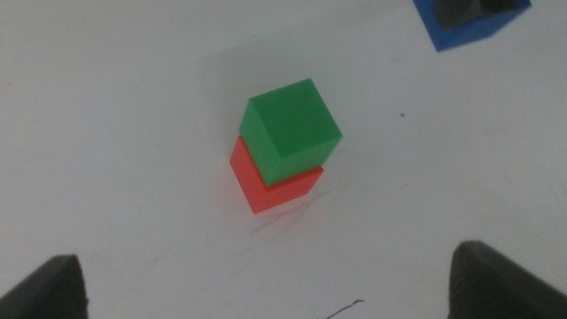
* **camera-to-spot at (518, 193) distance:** 54.8 centimetres.
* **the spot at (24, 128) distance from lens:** 47.7 centimetres.
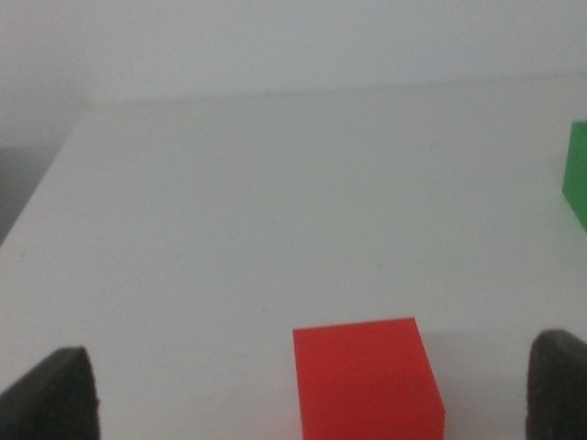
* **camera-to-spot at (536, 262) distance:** 40.6 centimetres.
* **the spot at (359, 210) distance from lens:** 47.0 centimetres.
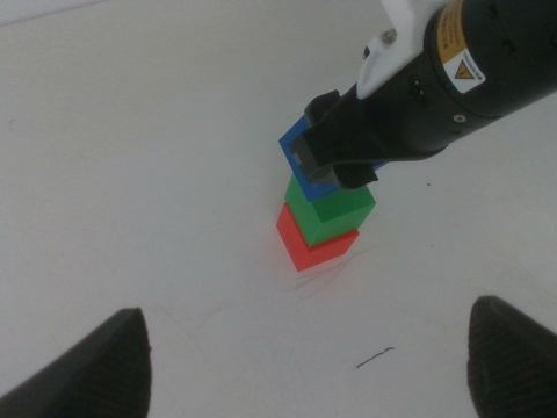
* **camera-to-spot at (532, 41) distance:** 18.7 centimetres.
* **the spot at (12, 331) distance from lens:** 42.9 centimetres.
